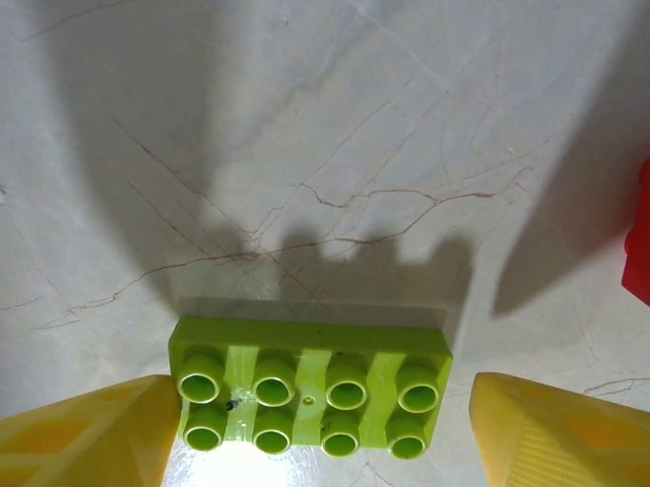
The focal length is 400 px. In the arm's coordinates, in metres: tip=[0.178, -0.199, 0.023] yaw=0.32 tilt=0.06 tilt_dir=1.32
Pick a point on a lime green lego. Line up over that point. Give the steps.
Lime green lego: pixel (310, 391)
Going straight down, the gripper lands at: (322, 395)
Offset right in the picture: about -0.003 m
Offset up in the picture: about 0.001 m
Picture right, in the arm's axes = (cos(yaw), sin(yaw)) = (cos(0.32), sin(0.32)) = (0.949, 0.315)
Picture up, in the arm's axes = (-sin(yaw), cos(yaw)) = (-0.315, 0.949)
Move = offset right * picture right + offset up * picture up = -0.003 * (0.949, 0.315) + 0.001 * (-0.315, 0.949) = (-0.003, 0.000) m
Goal = tip + move = (0.178, -0.199) + (-0.003, 0.000) = (0.175, -0.199) m
Length of the move = sqrt((-0.003)^2 + 0.000^2) = 0.003 m
Already lined up (within 0.02 m)? 0.003 < 0.02, so yes
